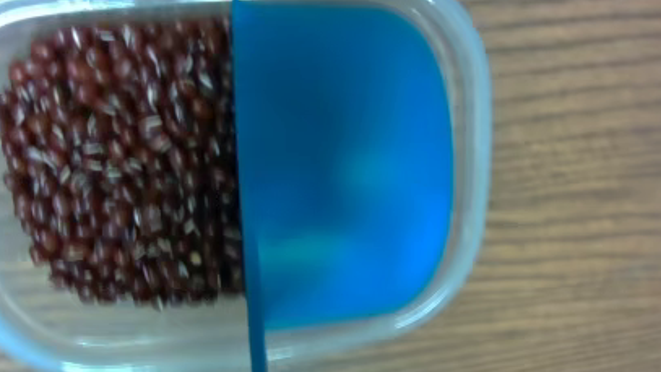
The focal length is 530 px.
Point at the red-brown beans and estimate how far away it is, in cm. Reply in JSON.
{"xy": [122, 155], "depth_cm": 16.2}
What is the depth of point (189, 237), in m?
0.174
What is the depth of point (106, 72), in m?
0.155
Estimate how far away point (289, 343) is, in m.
0.254
